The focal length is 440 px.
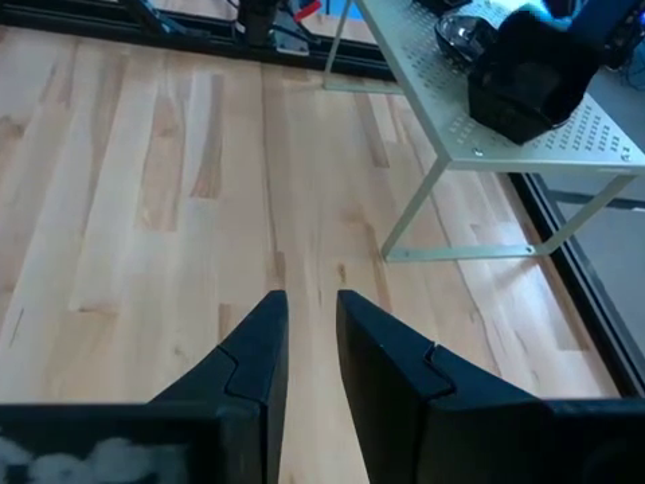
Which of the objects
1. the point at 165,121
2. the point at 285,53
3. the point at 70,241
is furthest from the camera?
the point at 285,53

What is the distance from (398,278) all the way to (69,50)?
52.3cm

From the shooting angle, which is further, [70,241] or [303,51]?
[303,51]

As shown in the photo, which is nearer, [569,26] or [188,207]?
[569,26]

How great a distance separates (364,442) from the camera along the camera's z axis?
0.09m

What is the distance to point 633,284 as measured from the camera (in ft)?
6.39

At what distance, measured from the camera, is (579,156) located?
0.43 meters

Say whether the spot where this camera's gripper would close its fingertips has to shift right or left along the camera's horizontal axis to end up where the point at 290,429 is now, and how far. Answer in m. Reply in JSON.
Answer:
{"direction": "left", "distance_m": 0.026}

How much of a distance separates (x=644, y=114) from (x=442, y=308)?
3.28 metres

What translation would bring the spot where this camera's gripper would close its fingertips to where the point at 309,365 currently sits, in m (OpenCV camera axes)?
(-0.012, 0.092, 0.282)

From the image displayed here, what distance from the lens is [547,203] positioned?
601mm

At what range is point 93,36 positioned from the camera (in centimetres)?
58.1

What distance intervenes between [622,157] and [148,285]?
467mm

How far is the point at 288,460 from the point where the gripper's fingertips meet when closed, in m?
0.28

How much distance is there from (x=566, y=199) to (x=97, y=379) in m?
2.30

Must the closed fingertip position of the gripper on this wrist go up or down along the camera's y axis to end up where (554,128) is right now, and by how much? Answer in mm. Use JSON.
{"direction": "up", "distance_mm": 111}

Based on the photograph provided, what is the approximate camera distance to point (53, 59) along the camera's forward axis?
53.4 cm

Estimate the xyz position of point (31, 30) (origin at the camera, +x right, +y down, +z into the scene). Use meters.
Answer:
(-0.400, -0.292, 0.557)

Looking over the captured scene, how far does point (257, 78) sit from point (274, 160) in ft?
0.56

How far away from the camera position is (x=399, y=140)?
62.6 centimetres

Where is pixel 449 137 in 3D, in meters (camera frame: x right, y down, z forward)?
(0.109, -0.090, 0.389)

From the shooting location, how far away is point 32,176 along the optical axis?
0.42 m

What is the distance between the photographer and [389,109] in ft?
2.18

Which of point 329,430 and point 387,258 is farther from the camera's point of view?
point 387,258

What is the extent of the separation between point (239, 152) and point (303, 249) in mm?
154

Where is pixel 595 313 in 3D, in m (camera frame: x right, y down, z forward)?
(0.299, 0.079, 0.508)

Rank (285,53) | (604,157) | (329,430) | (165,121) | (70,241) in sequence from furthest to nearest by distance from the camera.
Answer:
(285,53), (165,121), (604,157), (70,241), (329,430)
